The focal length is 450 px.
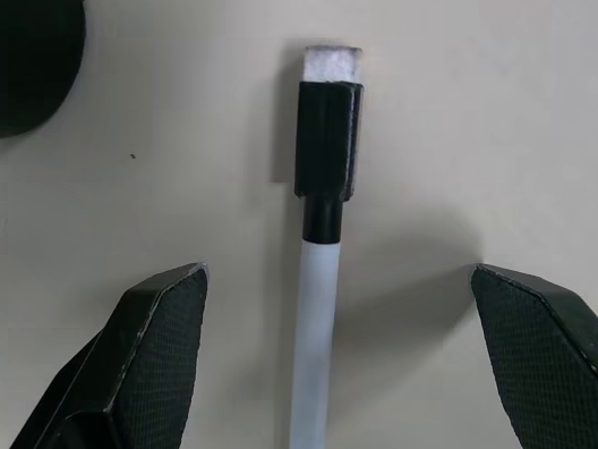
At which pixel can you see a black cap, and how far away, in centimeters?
(326,146), 8.8 centimeters

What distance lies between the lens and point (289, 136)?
0.098 m

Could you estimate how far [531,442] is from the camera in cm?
7.7

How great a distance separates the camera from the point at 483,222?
97 mm

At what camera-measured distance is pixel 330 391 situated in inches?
4.40

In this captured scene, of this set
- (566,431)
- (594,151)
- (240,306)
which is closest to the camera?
(566,431)

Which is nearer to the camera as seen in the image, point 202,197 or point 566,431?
point 566,431

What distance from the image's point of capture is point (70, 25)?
0.097 meters

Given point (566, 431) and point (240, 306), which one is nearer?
point (566, 431)

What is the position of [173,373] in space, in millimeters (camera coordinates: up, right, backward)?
(-27, -22, -78)

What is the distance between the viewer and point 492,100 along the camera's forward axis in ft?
0.298

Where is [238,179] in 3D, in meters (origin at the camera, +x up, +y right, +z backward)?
(0.010, -0.014, -0.102)

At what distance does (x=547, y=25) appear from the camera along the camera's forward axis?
86mm

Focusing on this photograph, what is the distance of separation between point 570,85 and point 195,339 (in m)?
0.093

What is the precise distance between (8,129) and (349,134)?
0.076m

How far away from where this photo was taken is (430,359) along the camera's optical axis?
10.5cm
